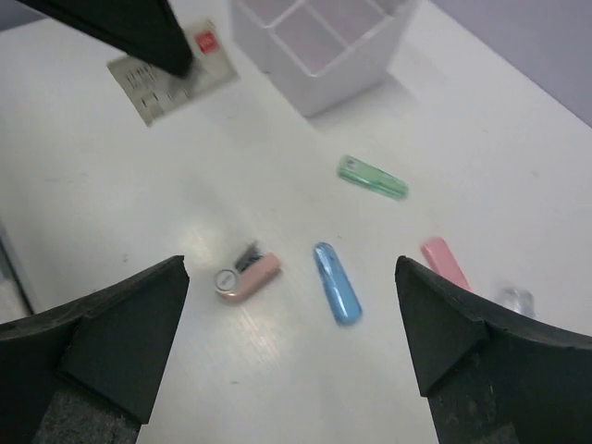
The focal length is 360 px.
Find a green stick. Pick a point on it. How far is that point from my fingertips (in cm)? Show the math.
Where the fingertips would meet: pixel (289, 266), depth ≈ 14.9 cm
Green stick: pixel (371, 178), depth ≈ 42.6 cm
Ahead = object depth - fingertip depth = 42.6 - 14.9 = 27.7 cm
Right of the fingertips ≈ 8.5 cm
Down from the fingertips ≈ -6.7 cm
Distance = √(ahead² + right² + down²) = √(27.7² + 8.5² + (-6.7)²) = 29.7 cm
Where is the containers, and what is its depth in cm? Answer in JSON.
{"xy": [360, 79], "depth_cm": 46.8}
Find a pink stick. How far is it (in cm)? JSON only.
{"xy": [447, 263], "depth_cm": 38.5}
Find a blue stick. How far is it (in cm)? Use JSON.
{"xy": [336, 282], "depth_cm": 36.1}
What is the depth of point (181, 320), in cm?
34.2
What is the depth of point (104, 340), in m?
0.089
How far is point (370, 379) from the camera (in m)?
0.336
